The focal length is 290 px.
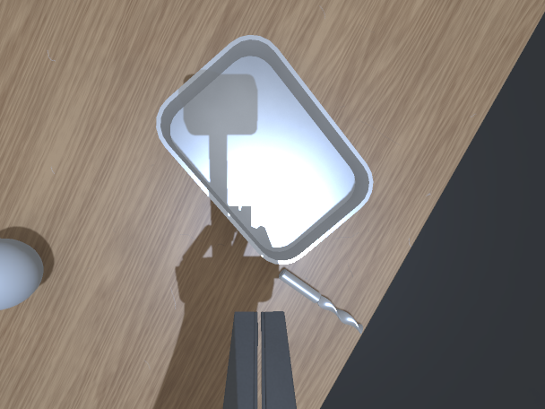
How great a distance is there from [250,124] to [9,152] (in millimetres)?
207

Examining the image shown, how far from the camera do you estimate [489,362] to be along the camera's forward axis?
1.263 meters

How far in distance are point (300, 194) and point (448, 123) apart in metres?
0.150

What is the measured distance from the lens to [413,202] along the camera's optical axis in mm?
283

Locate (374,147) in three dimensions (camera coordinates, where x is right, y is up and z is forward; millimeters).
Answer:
(92, 51, 274)

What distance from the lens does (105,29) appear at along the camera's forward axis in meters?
0.243

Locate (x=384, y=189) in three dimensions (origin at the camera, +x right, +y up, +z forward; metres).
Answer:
(0.103, 0.013, 0.279)

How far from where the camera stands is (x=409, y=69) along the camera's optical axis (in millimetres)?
271

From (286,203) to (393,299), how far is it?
43.64 inches

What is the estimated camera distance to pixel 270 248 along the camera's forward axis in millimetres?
270

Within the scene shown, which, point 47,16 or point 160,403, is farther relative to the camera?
point 160,403

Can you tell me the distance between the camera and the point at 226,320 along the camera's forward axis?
0.275m

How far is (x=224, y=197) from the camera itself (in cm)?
26.2

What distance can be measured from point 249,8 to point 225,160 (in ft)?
0.418

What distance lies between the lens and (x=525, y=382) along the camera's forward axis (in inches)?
50.72
